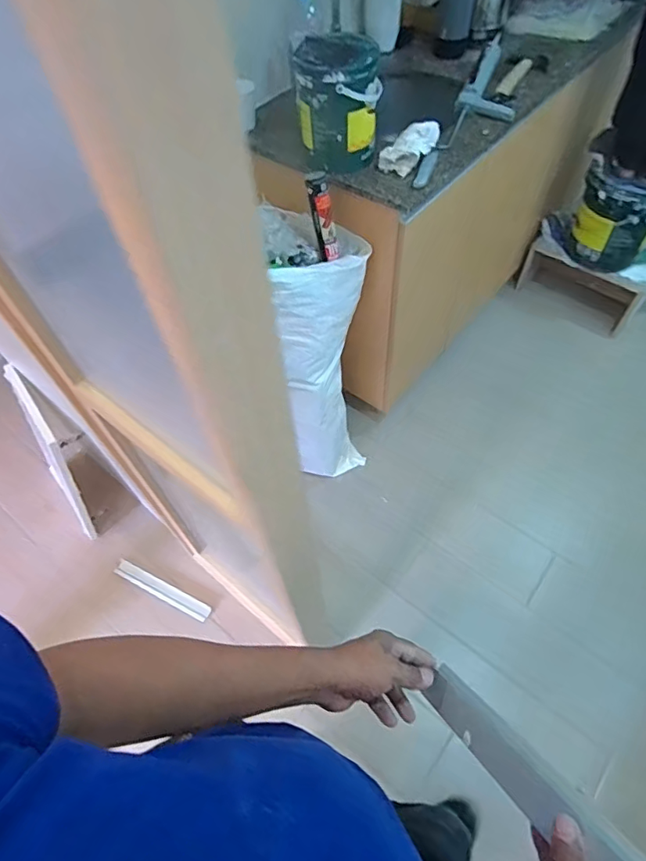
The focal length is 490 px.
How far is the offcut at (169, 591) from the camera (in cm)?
150.8
